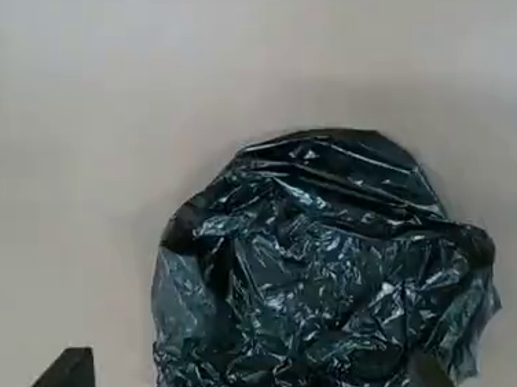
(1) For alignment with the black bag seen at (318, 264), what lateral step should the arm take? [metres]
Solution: 0.037 m to the right.
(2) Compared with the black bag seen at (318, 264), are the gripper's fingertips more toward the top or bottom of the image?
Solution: The gripper's fingertips are closer to the bottom edge than the black bag seen at (318, 264).
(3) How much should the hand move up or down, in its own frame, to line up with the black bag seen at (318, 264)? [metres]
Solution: It's 0.075 m down.
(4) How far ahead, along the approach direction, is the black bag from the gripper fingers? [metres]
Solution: 0.372 m from the fingertips.
